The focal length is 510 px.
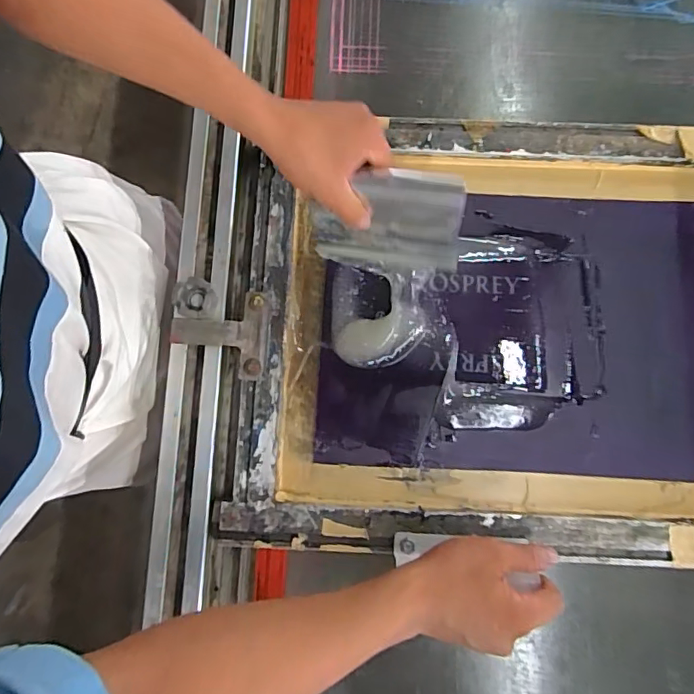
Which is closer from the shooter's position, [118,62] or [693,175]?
[118,62]

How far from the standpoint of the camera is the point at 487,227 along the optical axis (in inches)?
20.93

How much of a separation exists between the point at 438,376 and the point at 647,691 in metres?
0.32

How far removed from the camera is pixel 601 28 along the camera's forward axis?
55.0 cm

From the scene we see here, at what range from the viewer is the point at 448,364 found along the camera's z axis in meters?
0.52

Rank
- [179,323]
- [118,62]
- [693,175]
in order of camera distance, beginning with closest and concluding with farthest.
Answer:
[118,62] → [179,323] → [693,175]

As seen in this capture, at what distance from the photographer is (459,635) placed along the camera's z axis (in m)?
0.41

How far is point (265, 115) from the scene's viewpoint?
364 mm

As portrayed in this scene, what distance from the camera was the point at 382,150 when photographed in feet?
1.31

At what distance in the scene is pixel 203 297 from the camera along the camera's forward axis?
48.7 centimetres

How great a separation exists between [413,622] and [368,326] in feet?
0.83

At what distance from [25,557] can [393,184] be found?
1.29m

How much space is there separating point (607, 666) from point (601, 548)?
10.6 centimetres

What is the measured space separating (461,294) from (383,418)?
0.15 meters

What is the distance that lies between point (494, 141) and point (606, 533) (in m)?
0.39

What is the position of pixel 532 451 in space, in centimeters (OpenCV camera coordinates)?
(18.0, 9.7, 51.6)

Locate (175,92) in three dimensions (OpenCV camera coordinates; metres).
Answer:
(-0.127, -0.190, 0.356)

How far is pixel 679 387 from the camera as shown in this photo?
511 mm

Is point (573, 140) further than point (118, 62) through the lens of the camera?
Yes

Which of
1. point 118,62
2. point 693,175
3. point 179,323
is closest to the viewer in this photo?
point 118,62

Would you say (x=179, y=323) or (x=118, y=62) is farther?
(x=179, y=323)

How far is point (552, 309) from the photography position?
20.64 inches

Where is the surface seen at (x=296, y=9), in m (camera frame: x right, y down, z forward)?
(-0.087, -0.589, 0.823)
